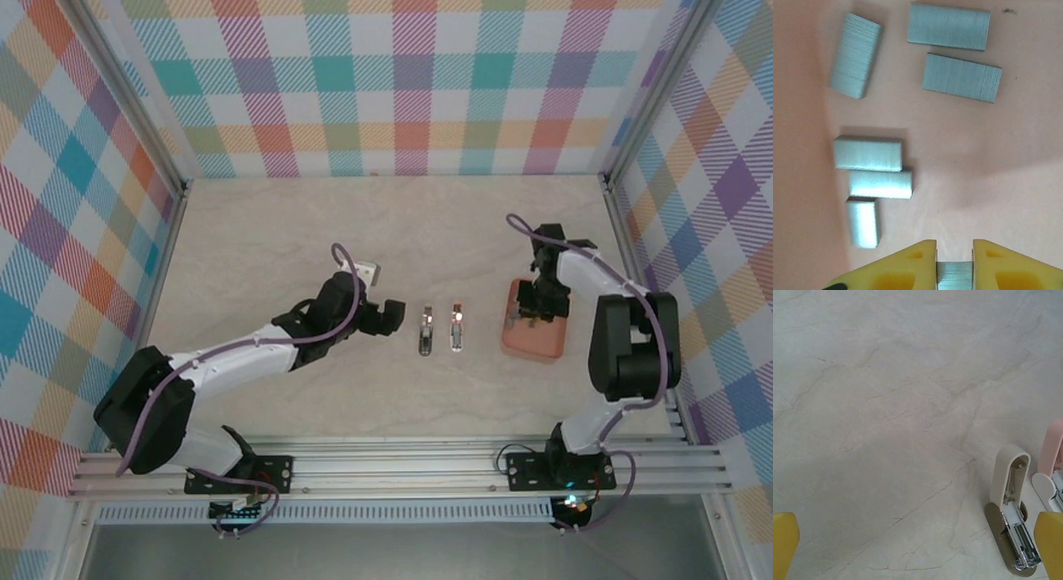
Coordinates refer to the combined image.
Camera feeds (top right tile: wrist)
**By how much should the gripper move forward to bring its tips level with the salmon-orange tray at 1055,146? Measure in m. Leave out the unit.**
0.033

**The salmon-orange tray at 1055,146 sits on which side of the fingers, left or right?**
right

